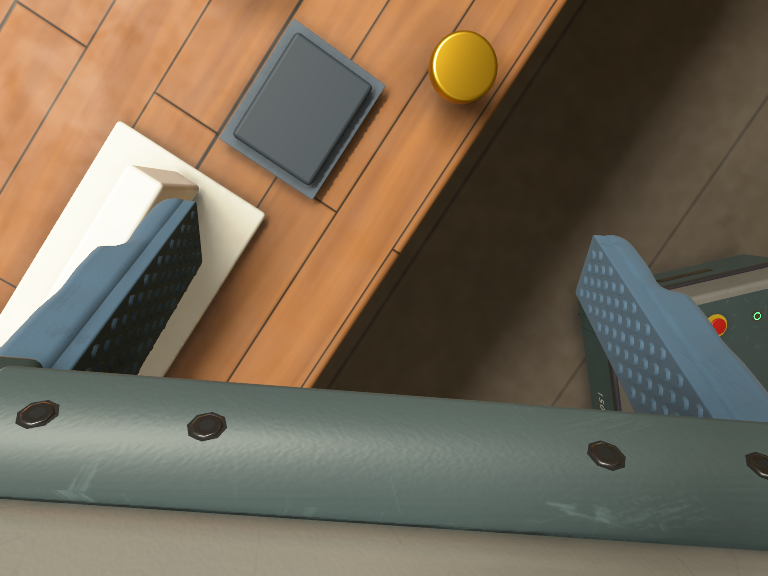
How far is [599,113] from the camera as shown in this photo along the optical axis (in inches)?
51.06

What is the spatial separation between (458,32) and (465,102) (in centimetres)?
5.4

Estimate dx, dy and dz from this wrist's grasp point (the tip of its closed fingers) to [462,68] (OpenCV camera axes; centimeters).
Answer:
(6.0, -16.5, 29.2)

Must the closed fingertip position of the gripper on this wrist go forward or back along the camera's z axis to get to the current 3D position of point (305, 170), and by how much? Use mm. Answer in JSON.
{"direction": "forward", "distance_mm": 312}

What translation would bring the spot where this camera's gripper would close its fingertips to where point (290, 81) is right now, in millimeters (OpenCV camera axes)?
(-79, -157, 299)

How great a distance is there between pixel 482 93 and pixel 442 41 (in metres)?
0.052

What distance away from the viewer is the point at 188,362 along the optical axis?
51.1cm

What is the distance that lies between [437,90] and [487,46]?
0.052 m

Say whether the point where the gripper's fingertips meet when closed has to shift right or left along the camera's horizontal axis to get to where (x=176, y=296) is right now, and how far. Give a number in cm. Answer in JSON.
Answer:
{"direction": "left", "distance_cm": 5.6}

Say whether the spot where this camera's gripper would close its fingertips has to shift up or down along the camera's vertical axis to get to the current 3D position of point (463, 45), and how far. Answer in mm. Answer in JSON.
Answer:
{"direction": "up", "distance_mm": 182}

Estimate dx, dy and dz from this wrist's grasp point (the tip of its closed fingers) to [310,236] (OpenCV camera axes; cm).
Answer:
(-6.8, -3.5, 34.2)

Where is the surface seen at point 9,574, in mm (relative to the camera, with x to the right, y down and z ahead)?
(-35, 26, 52)

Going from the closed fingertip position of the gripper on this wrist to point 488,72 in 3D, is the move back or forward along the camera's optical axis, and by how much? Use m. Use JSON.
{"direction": "forward", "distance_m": 0.295}

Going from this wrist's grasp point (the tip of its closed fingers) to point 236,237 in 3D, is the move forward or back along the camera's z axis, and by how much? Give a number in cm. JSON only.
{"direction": "forward", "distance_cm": 32.4}

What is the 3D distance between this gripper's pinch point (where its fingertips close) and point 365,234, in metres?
0.351

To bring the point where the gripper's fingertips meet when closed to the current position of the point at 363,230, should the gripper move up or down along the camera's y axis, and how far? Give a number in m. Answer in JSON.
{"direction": "up", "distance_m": 0.040}

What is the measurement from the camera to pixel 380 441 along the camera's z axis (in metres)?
0.071

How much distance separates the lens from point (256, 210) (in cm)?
48.7

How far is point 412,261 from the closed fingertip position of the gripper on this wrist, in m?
1.138

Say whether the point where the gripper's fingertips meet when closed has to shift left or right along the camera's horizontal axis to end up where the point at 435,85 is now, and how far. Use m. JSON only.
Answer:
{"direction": "right", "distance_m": 0.039}
